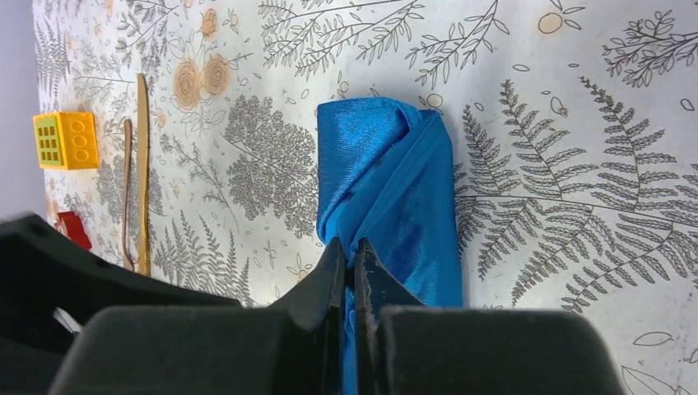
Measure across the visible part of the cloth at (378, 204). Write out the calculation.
Physical size ≈ 7.1 cm
Opposite edges: (319, 208), (454, 199)
Apparent size = sqrt((454 - 319)^2 + (208 - 199)^2) = 135 px
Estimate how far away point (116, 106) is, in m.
0.370
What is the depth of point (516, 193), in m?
0.159
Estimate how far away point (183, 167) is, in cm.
31.1
